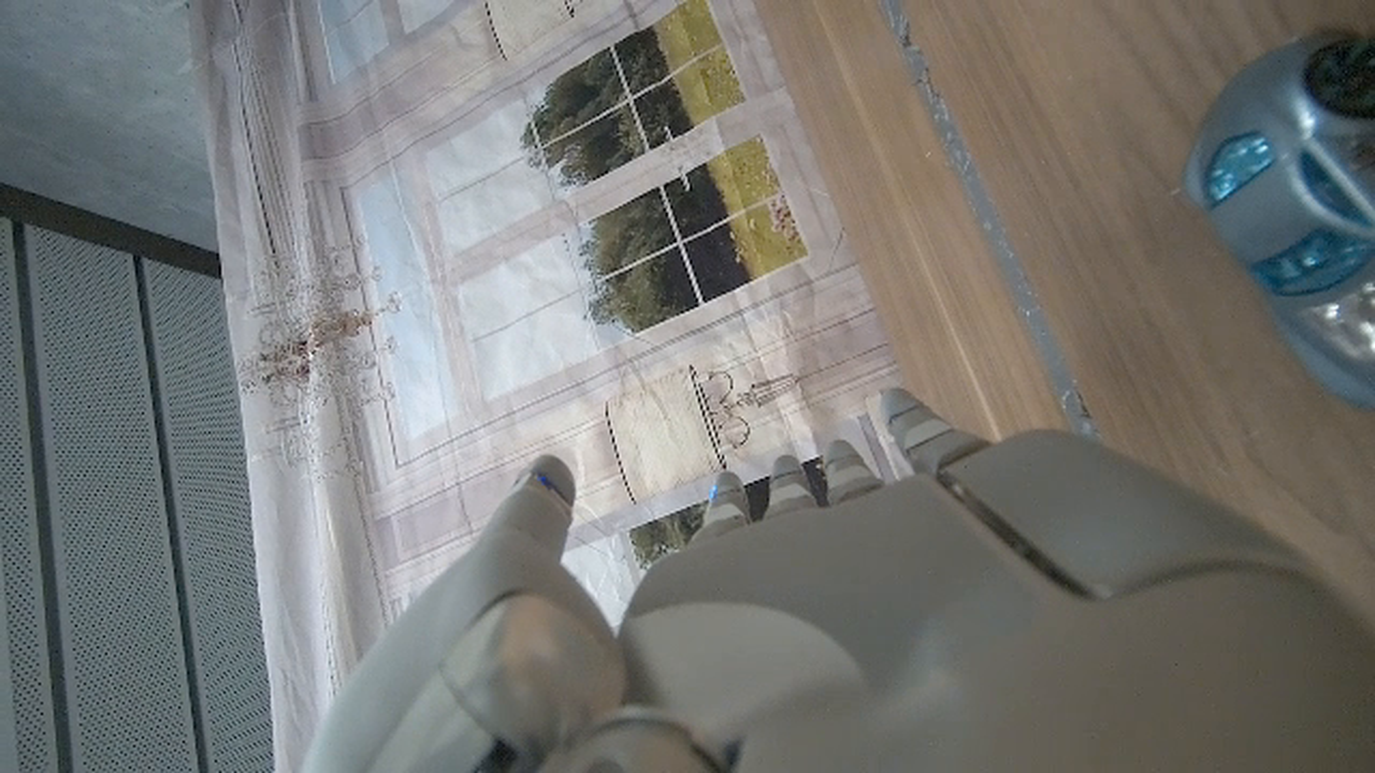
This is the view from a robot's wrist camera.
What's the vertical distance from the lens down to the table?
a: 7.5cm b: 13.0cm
b
